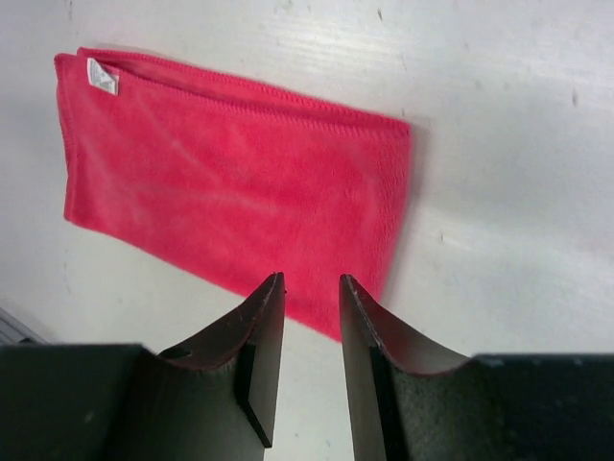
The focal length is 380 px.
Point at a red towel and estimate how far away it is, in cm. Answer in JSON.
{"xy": [240, 180], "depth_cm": 26.5}
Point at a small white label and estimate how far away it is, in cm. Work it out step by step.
Pixel: (99, 77)
Edge pixels: (88, 68), (117, 89)
Size in pixels = sqrt((117 - 88)**2 + (89 - 68)**2) = 36 px
Real size ~ 2.8 cm
Distance from the camera = focal length * real size / size in pixels = 380 * 2.8 / 36 = 29.6 cm
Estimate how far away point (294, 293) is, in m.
0.269
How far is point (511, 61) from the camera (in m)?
0.182
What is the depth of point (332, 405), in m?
0.303
